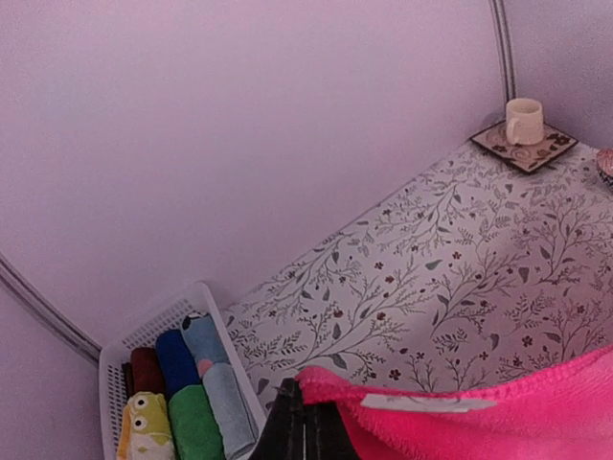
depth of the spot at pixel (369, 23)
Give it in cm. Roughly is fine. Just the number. 51
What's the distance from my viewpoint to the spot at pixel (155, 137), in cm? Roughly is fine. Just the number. 45
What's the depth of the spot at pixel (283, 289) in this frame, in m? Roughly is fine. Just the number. 0.62
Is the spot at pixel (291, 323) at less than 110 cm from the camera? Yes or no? Yes.
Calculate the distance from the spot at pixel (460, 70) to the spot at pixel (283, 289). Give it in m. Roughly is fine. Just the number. 0.64
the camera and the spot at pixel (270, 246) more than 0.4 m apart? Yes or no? Yes.
